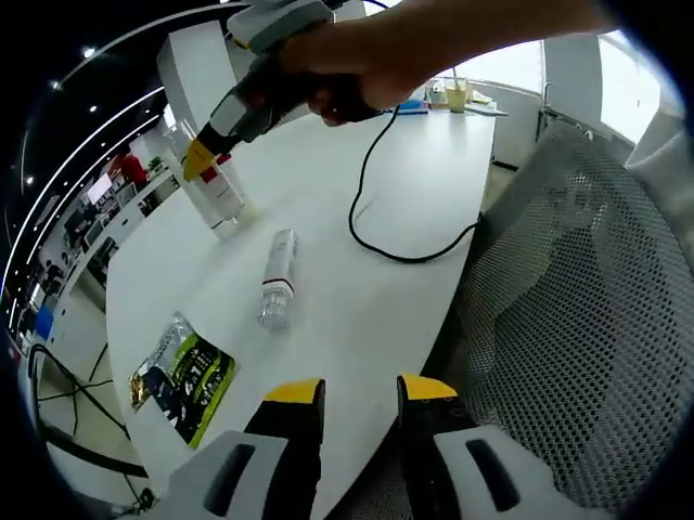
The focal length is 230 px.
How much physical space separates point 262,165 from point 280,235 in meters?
0.45

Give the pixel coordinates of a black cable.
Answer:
(350, 220)

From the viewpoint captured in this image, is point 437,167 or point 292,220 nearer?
point 292,220

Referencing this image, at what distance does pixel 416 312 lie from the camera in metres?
0.20

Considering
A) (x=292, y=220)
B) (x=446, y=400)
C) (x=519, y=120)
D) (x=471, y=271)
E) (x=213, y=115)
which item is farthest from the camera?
(x=519, y=120)

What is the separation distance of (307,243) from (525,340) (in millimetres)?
257

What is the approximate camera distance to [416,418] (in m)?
0.07

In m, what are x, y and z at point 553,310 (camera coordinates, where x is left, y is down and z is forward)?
(-0.130, 0.024, 0.109)

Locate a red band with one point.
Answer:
[279,280]

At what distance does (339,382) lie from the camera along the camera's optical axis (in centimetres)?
16.5

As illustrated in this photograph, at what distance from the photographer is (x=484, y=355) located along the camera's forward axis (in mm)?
152

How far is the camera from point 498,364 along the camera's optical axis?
0.445ft

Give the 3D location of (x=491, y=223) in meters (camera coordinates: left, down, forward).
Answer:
(-0.159, -0.060, 0.235)

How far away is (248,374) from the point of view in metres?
0.18

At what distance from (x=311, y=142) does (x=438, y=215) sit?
1.807 ft

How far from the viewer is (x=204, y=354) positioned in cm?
19.4

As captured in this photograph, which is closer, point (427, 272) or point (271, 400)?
point (271, 400)

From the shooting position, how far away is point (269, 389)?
16.8 cm

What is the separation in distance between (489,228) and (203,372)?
35.6 centimetres
